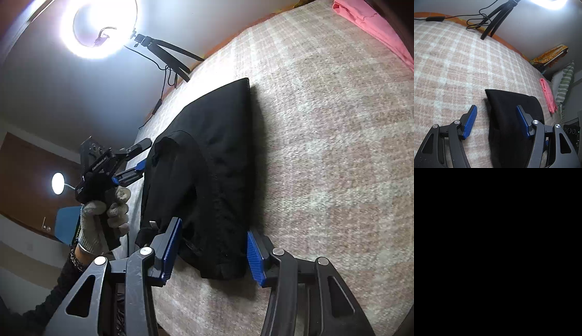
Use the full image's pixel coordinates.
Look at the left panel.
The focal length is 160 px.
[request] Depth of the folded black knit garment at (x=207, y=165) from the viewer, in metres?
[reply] 0.128
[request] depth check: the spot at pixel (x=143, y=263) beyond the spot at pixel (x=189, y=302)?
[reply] No.
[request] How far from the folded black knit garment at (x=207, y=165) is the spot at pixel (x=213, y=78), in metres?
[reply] 0.219
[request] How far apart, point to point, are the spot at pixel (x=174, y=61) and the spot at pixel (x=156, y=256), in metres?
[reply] 0.436
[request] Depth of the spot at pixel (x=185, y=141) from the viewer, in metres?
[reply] 0.146
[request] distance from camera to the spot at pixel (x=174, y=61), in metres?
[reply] 0.327
